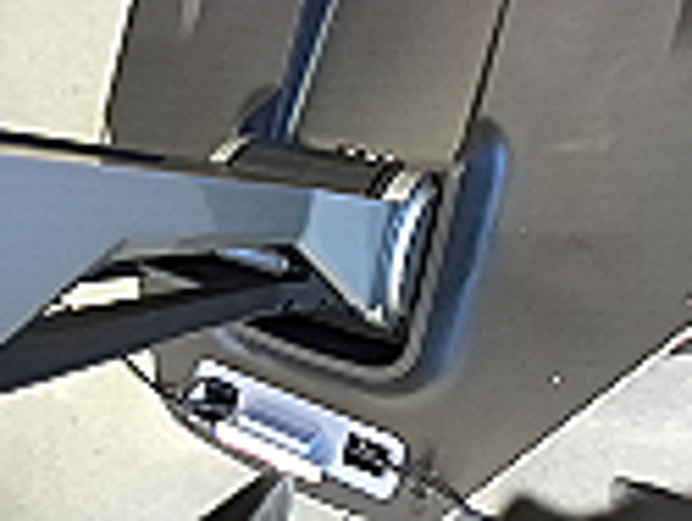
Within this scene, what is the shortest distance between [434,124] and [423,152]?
2.6 centimetres

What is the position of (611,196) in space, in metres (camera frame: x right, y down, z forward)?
(0.191, -0.046, 0.347)

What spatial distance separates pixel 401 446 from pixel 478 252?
170mm

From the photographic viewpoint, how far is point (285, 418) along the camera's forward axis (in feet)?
1.503

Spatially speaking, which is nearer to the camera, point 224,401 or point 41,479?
point 224,401

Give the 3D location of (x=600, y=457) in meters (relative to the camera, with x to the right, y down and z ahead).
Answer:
(0.328, 0.254, 0.623)

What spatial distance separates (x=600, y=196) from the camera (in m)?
0.350

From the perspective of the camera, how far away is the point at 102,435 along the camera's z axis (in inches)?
42.93

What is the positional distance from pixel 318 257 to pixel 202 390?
0.280 m

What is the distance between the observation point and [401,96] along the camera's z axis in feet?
1.488

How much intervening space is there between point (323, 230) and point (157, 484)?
936 mm

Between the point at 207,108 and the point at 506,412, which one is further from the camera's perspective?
the point at 207,108

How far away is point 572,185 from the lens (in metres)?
0.357

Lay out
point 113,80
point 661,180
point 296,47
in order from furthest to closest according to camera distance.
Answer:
point 113,80 > point 296,47 > point 661,180

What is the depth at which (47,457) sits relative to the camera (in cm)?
119.1

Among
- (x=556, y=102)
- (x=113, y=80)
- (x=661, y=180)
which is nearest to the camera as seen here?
(x=661, y=180)

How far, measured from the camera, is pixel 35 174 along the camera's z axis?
5.69 inches

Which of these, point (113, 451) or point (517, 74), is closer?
point (517, 74)

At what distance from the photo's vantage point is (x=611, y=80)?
0.353m

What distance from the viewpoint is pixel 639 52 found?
347 mm

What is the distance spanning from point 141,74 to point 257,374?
0.348m

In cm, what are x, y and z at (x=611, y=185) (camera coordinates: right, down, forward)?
(19.1, -5.4, 34.8)
